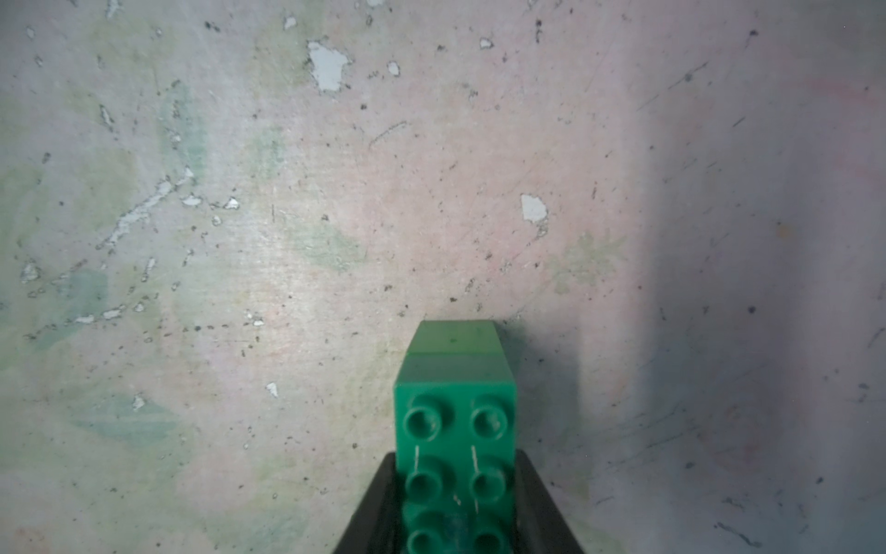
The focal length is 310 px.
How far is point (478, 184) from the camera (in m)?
0.13
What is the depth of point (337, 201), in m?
0.13
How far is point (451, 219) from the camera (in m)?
0.13
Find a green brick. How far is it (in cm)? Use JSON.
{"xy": [453, 387], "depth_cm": 8.1}
